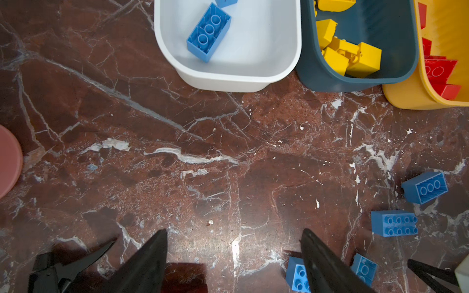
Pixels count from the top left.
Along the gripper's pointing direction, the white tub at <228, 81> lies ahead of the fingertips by 13.0 cm.
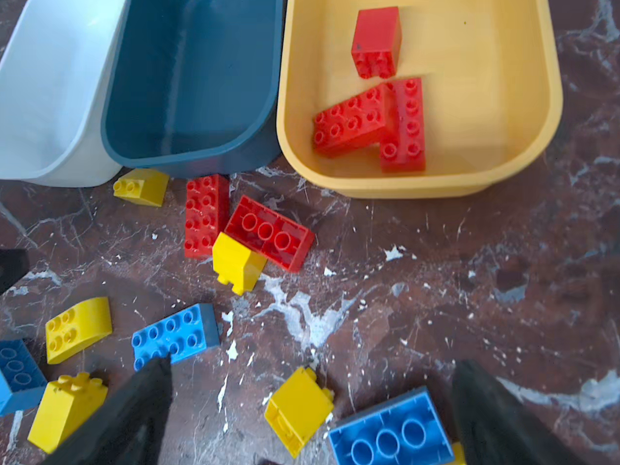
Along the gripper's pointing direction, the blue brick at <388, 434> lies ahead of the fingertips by 5.0 cm.
